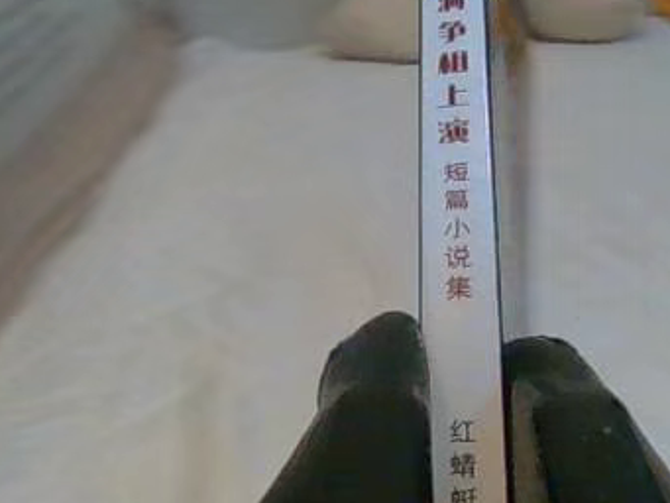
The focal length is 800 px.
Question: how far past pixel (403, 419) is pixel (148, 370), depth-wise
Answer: 41.6 cm

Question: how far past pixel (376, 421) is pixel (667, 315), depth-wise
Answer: 42.7 cm

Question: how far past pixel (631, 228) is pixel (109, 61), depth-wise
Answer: 37.8 cm

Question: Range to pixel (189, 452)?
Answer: 41.3 cm

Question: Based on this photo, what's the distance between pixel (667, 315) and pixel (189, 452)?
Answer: 31.1 cm

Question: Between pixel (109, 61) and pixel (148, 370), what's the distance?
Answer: 61.0 cm

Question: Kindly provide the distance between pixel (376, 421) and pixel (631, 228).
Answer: 59.2 cm

